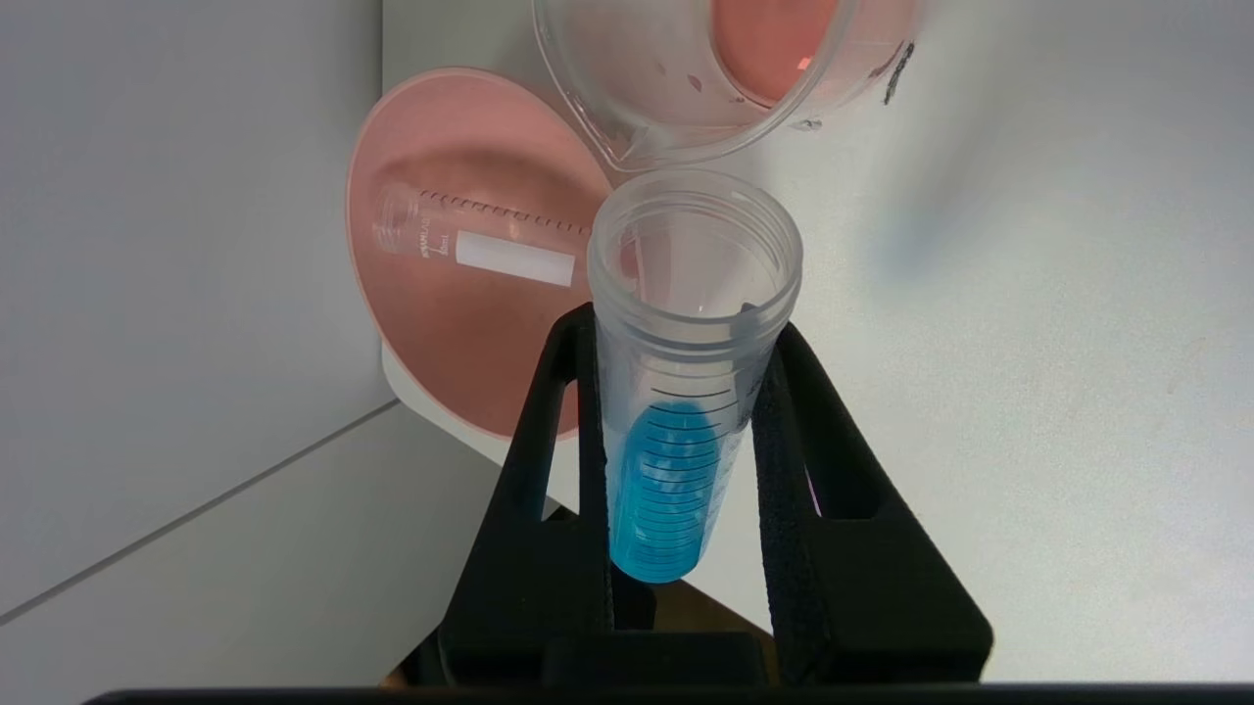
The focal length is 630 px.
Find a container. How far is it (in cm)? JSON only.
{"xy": [706, 78], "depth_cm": 22.6}
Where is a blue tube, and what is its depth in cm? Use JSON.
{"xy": [686, 392], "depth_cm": 10.5}
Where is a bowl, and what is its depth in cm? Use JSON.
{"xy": [460, 324], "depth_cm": 31.0}
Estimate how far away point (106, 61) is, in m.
0.231
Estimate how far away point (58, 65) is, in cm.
22.0
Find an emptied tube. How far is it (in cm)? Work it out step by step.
Position in the image: (469, 241)
Edge pixels: (475, 267), (487, 204)
Span in pixels = sqrt((487 - 475)^2 + (267 - 204)^2) = 64 px
Physical span ≈ 2.8 cm
Distance = focal length * physical span / span in pixels = 630 * 2.8 / 64 = 27.6 cm
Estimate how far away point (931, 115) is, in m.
0.217
